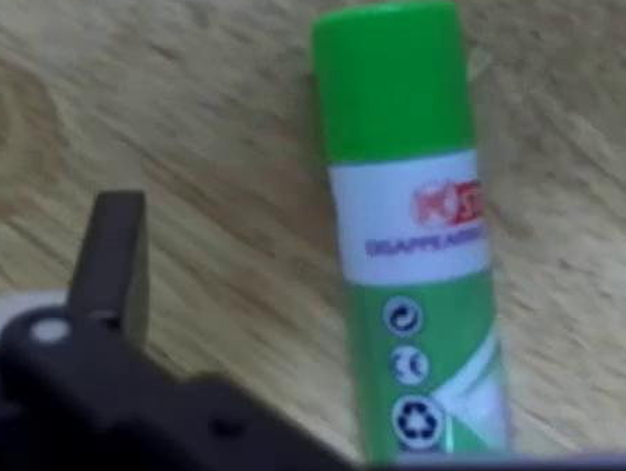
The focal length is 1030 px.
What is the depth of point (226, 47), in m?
0.189
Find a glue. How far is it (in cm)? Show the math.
Pixel: (403, 215)
Edges: (338, 243), (486, 224)
Apparent size = √((486 - 338)² + (243 - 224)²) = 149 px
True size ≈ 2.4 cm
Depth = focal length · true size / apparent size = 1030 · 2.4 / 149 = 16.6 cm
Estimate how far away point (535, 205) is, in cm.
19.2
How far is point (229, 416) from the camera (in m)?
0.093
